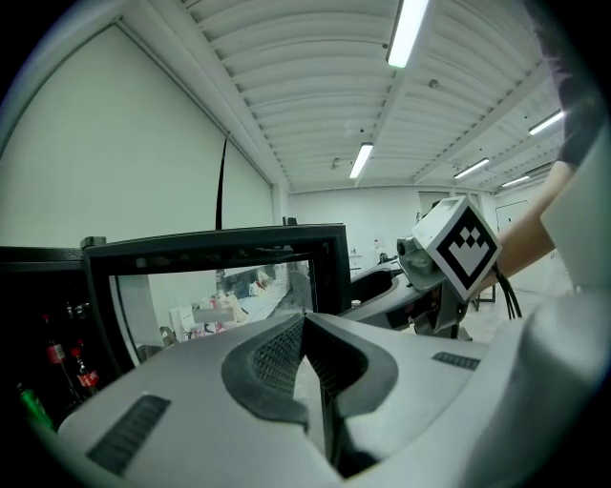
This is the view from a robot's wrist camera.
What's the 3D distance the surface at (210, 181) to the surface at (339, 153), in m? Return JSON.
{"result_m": 2.499}
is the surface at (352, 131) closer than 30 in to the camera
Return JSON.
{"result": false}
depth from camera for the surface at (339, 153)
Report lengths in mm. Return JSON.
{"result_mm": 2659}
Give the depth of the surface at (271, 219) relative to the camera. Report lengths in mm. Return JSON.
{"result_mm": 3110}
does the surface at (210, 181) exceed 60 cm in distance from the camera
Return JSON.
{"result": true}
